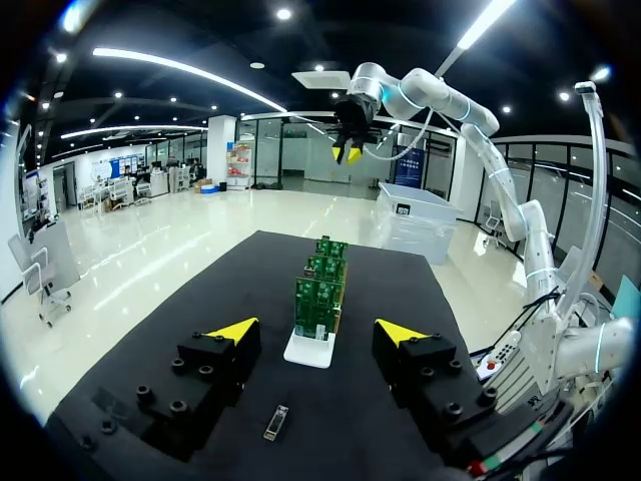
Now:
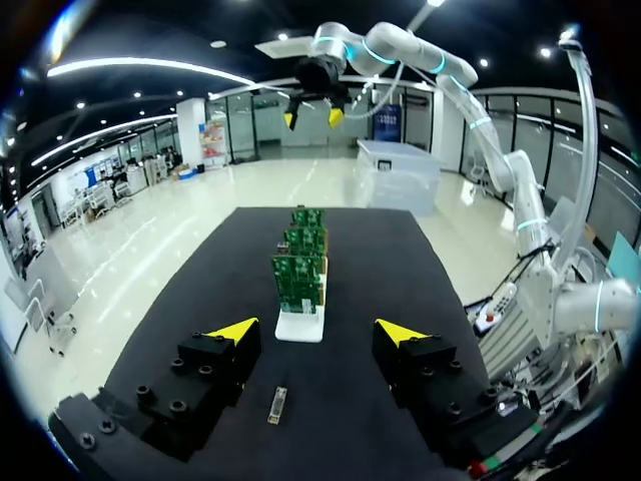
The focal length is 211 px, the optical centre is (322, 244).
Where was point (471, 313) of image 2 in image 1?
[473, 360]
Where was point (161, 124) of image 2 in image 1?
[191, 135]
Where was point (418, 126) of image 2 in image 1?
[438, 173]
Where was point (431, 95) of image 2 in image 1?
[454, 142]
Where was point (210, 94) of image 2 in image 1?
[243, 115]
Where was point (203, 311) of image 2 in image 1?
[213, 321]
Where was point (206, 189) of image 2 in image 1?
[225, 208]
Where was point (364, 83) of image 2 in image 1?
[391, 124]
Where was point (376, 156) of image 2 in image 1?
[395, 200]
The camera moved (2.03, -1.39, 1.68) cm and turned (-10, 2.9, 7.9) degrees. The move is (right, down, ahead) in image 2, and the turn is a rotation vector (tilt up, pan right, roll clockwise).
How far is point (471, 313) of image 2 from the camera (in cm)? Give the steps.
In image 1: (473, 360)
Lens distortion: too large to triangulate
Depth by eye ≈ 75.1 cm
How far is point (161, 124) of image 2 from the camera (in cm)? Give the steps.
In image 1: (191, 135)
Lens distortion: too large to triangulate
Depth by eye ≈ 432.8 cm
